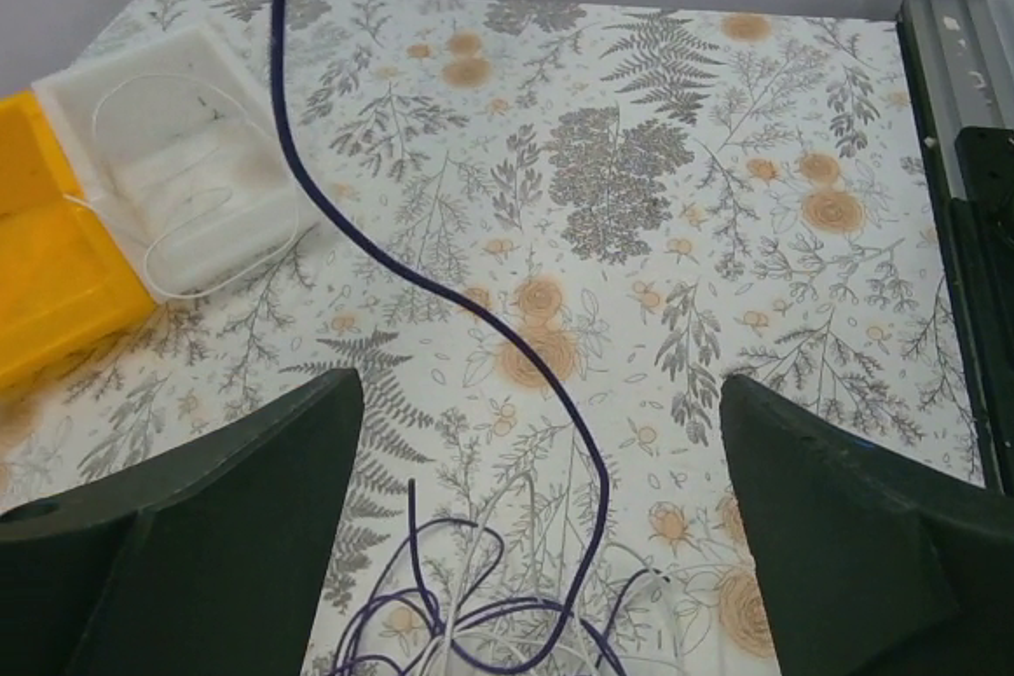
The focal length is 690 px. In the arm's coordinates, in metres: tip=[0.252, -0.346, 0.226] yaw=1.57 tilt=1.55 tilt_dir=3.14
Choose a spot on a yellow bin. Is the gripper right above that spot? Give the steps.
Yellow bin: pixel (47, 287)
Going straight down, the gripper lands at: (568, 625)
Gap right in the picture ≈ -0.335 m
Gap up in the picture ≈ 0.205 m
Picture right, in the arm's axes = (cos(yaw), sin(yaw)) = (cos(1.57), sin(1.57)) = (0.001, 1.000)
Picture up, in the arm's axes = (-sin(yaw), cos(yaw)) = (-1.000, 0.001)
Move = gap right × picture right + gap up × picture up = -0.335 × (0.001, 1.000) + 0.205 × (-1.000, 0.001) = (-0.205, -0.335) m
Target = tip + move = (0.252, -0.346) + (-0.205, -0.335) = (0.047, -0.681) m
Distance to move = √((-0.205)² + (-0.335)²) = 0.393 m
Lined up (within 0.02 m)? 0.393 ≥ 0.02, so no
